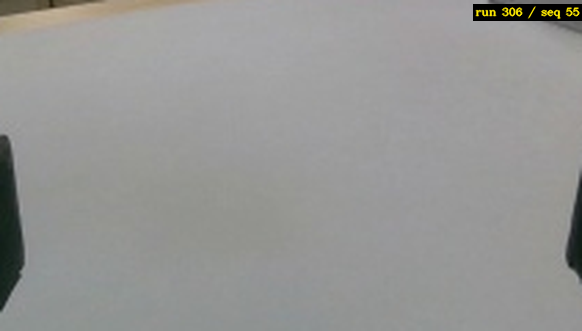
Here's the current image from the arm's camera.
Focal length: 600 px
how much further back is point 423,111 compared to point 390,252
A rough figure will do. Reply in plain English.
Looks like 0.09 metres.
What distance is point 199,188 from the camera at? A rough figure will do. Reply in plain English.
0.26 metres, roughly.
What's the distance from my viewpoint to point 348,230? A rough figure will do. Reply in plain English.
Looks like 0.25 metres.
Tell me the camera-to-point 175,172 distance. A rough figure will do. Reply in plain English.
About 0.27 metres.
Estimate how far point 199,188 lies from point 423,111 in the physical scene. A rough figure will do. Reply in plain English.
It's about 0.14 metres.
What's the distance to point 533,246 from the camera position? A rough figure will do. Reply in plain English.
Depth: 0.24 metres.
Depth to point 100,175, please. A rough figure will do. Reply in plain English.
I'd say 0.26 metres.
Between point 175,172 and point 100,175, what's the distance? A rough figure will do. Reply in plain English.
Roughly 0.03 metres in a straight line.
